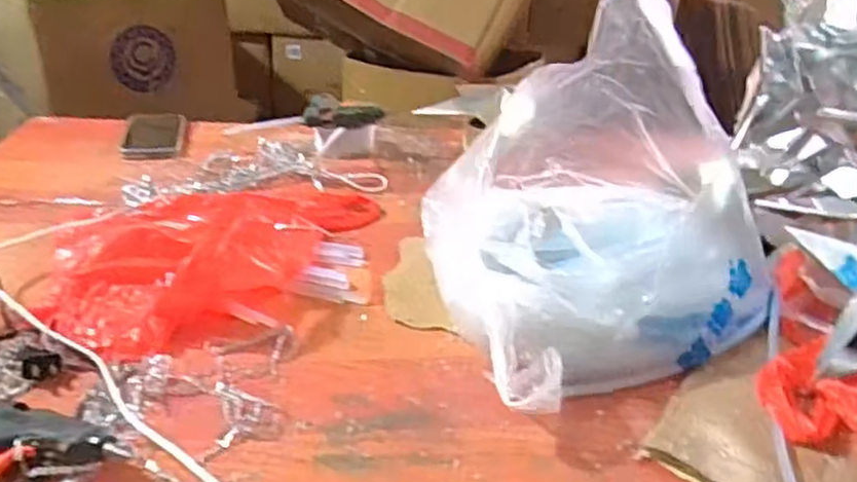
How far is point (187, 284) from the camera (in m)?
0.704
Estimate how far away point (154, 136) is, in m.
1.028
